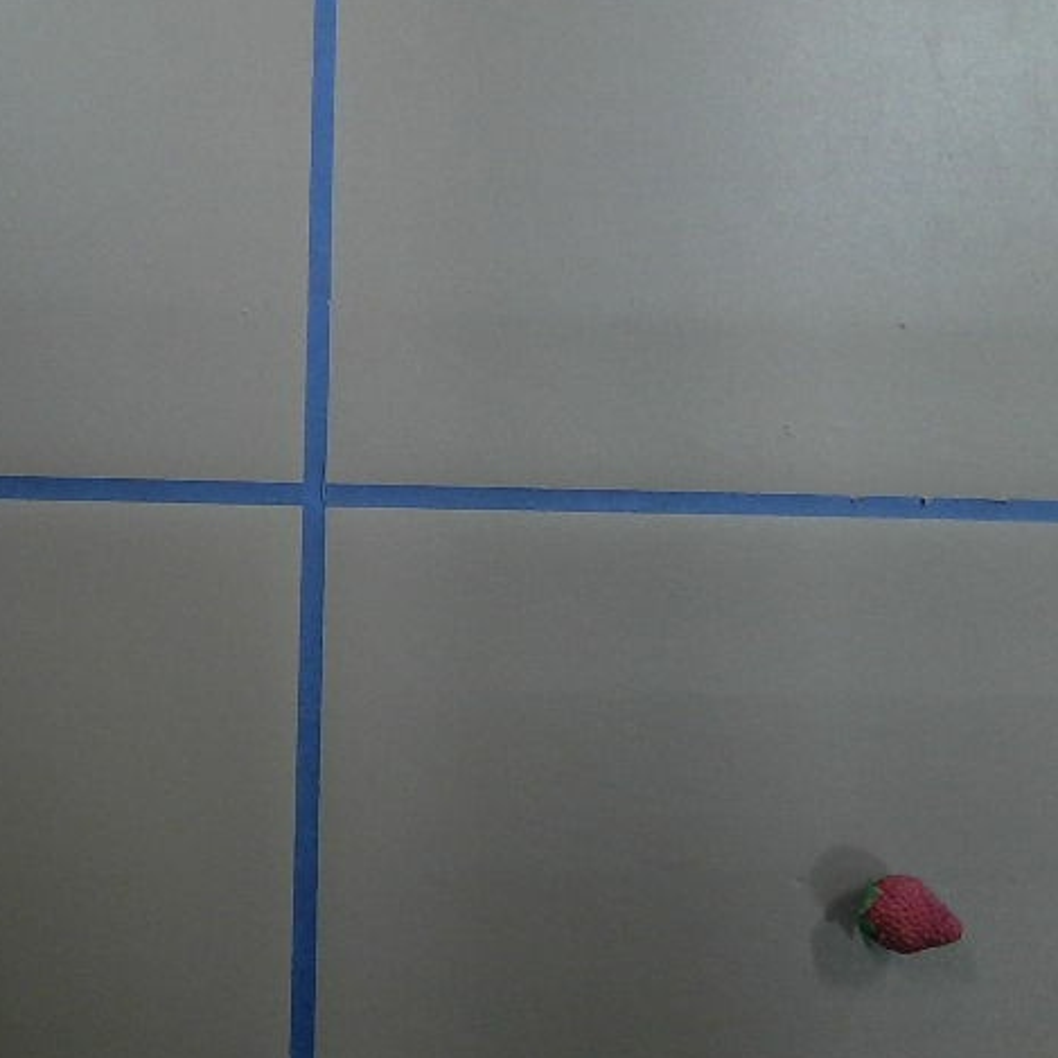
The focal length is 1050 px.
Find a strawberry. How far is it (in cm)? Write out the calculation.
Location: (907, 917)
Edges: (882, 946), (932, 891)
Size in the image = √((932 − 882)² + (946 − 891)²) = 74 px
Physical size ≈ 3.0 cm
Distance from the camera = focal length × physical size / size in the image = 1050 × 3.0 / 74 = 42.6 cm
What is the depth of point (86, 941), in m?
0.424
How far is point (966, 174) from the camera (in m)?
0.473
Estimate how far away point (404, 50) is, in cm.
46.6
